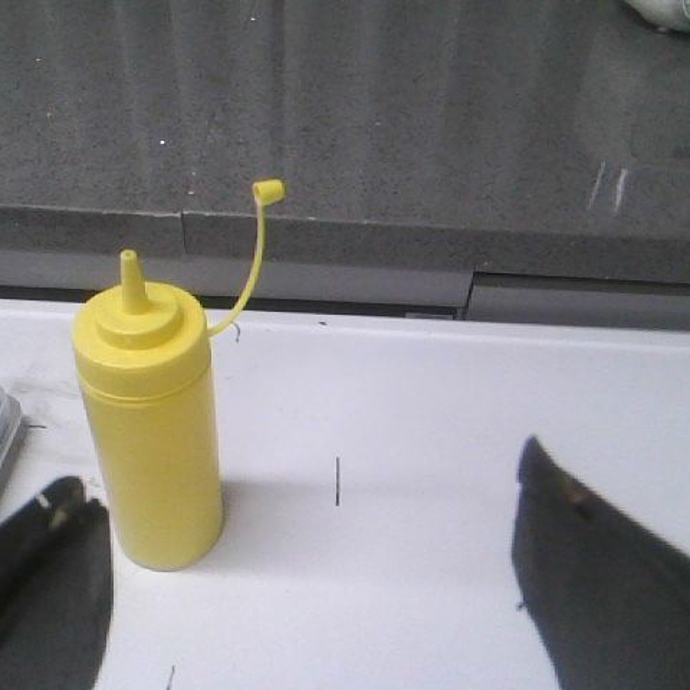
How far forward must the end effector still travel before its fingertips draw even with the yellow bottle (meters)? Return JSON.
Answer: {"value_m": 0.183}
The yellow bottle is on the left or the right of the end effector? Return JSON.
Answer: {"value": "left"}
